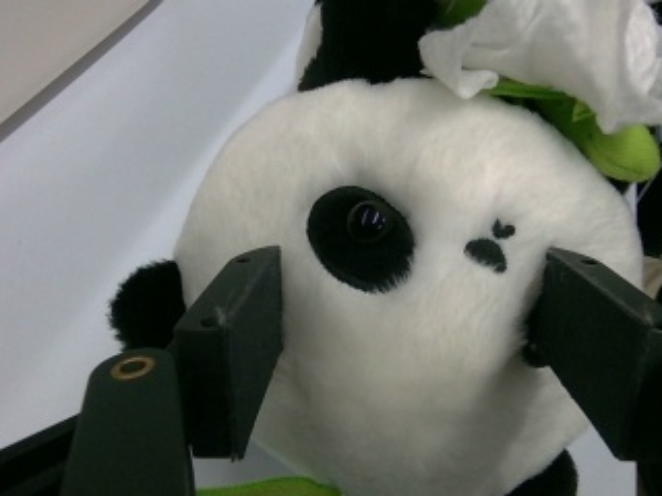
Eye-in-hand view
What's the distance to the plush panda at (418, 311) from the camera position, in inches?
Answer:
3.7 inches
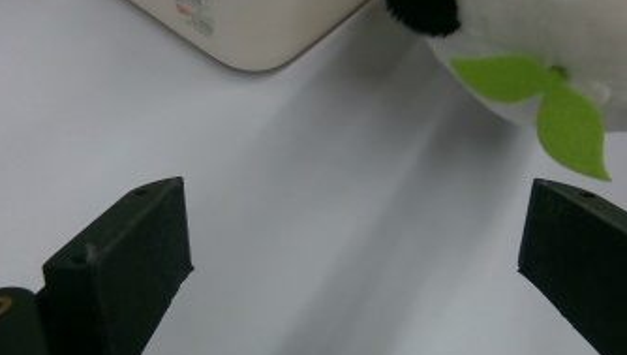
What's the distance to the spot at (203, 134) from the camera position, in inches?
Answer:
8.8 inches
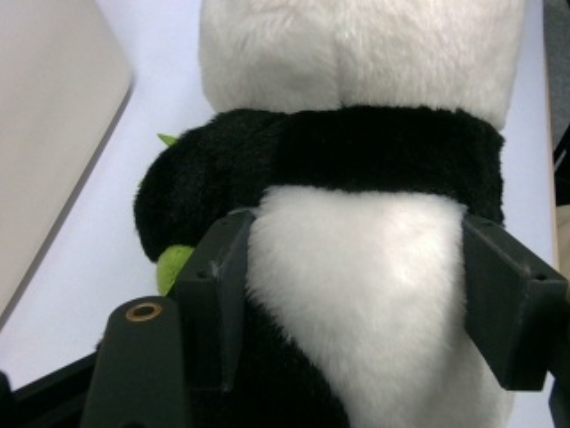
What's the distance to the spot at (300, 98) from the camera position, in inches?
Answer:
4.8 inches
